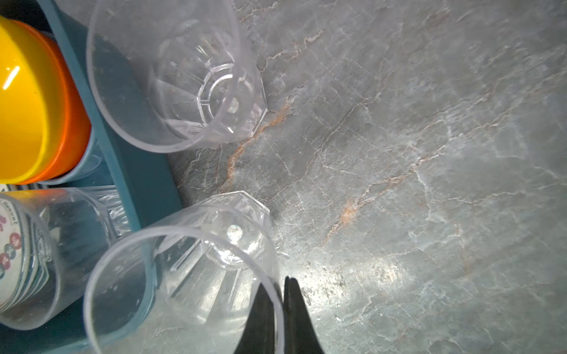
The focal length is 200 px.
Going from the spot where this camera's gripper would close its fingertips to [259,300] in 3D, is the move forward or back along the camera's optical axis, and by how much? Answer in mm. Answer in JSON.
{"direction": "back", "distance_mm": 17}

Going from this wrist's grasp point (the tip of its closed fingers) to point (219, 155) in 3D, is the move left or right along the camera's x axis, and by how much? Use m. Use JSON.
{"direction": "left", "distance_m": 0.053}

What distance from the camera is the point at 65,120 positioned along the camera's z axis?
139 millimetres

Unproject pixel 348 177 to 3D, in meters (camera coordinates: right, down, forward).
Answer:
(0.062, 0.002, 0.170)

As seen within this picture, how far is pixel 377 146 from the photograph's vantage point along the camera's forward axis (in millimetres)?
164

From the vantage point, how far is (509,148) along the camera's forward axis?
5.80 inches

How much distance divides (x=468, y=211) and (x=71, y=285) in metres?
0.287

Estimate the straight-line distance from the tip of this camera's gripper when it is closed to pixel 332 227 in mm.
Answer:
97

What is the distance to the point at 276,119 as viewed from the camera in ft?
0.579

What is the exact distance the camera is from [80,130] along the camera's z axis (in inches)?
5.87

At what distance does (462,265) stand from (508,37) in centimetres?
16.2

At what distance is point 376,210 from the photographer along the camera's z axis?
0.552ft

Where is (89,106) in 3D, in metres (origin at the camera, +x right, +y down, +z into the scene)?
(-0.117, -0.040, 0.124)

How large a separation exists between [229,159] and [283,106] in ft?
0.220

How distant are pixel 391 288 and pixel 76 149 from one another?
0.912 feet

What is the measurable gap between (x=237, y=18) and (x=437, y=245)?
0.813 ft

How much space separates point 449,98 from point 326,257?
0.508ft

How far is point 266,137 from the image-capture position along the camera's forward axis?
0.179 m

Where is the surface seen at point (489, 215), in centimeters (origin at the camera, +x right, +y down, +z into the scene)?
(16.5, 2.9, 15.3)

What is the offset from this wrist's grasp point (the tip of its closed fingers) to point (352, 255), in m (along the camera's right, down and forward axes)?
(0.068, 0.016, 0.081)

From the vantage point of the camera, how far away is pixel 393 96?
158mm

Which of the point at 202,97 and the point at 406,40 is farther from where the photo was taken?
the point at 202,97

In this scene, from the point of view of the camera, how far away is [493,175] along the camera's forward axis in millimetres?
151

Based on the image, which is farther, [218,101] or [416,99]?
[218,101]
